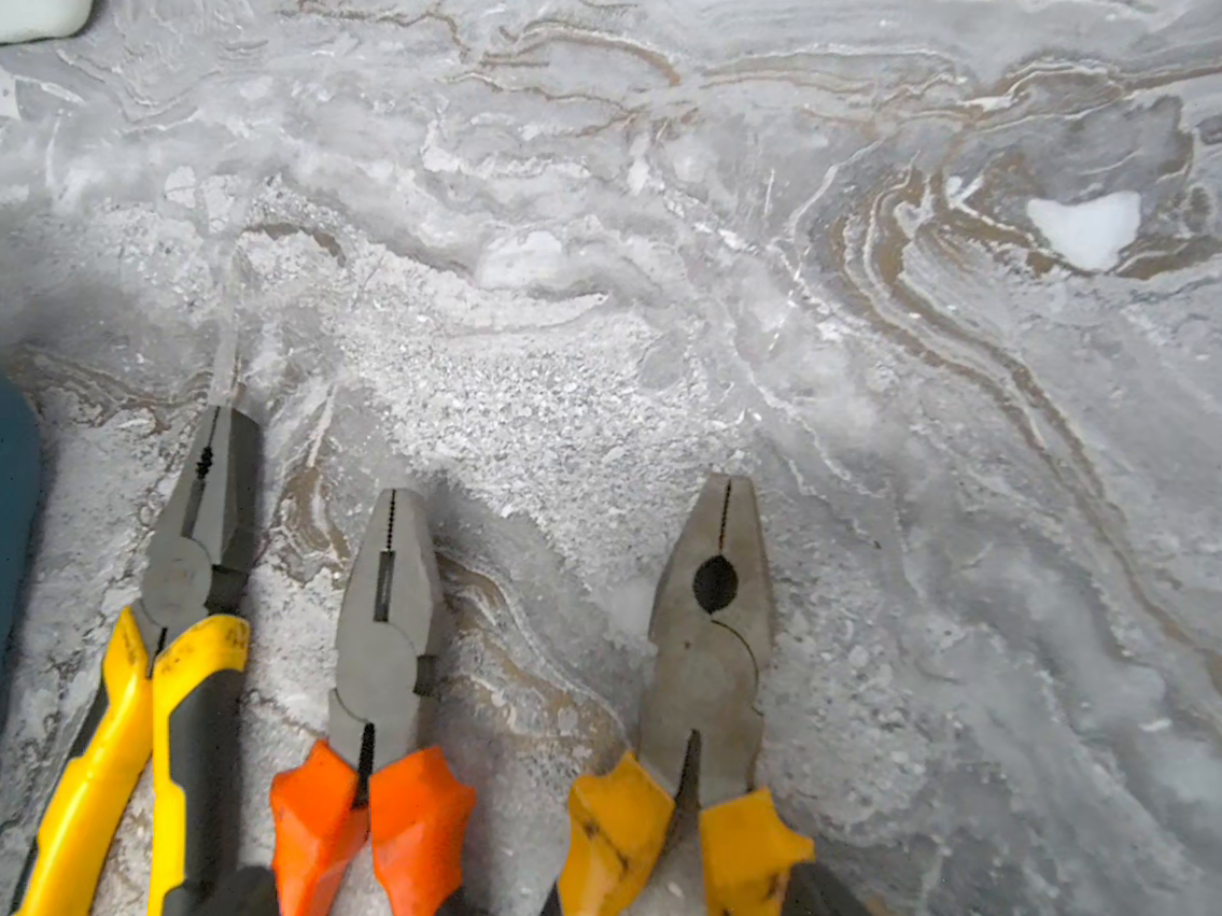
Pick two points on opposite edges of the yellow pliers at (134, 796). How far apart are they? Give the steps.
Physical size ≈ 4.5 cm
Opposite edges: (63, 769), (236, 835)
Size in the image = √((236 − 63)² + (835 − 769)²) = 185 px
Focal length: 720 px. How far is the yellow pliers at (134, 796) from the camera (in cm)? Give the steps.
Depth = focal length × physical size ÷ size in the image = 720 × 4.5 ÷ 185 = 17.5 cm
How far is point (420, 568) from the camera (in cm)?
16.3
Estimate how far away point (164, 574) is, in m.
0.183
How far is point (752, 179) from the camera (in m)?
0.185
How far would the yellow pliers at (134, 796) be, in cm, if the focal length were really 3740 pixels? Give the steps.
Depth = focal length × physical size ÷ size in the image = 3740 × 4.5 ÷ 185 = 91.0 cm
